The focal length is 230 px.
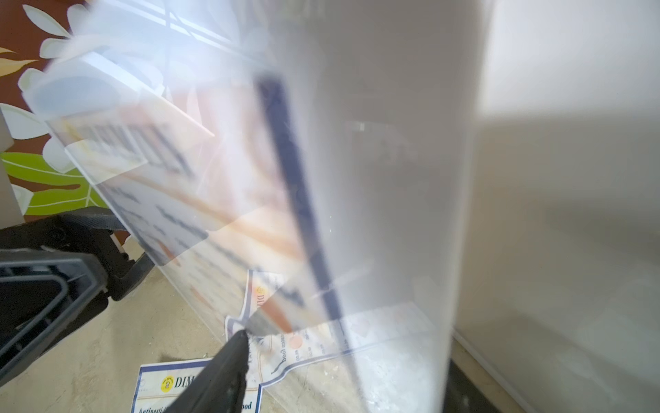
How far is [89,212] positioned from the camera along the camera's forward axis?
151 millimetres

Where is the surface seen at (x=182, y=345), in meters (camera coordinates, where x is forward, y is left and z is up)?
(0.248, 0.158, -0.140)

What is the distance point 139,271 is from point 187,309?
0.143 meters

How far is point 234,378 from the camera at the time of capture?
0.078m

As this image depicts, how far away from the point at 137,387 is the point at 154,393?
0.088 ft

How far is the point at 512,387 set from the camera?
0.464 ft

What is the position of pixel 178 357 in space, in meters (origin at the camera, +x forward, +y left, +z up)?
(0.242, 0.157, -0.147)

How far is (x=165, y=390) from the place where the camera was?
22.6 cm

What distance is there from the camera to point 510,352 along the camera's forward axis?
0.151m

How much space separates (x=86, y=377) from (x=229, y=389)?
350 millimetres

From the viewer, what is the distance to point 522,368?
0.474 feet

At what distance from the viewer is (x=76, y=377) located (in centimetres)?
28.0

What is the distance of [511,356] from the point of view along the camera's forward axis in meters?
0.150

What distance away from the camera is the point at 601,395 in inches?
5.03

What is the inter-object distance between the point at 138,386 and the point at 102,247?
0.174m

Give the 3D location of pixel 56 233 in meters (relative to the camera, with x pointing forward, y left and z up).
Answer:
(0.151, 0.177, -0.017)
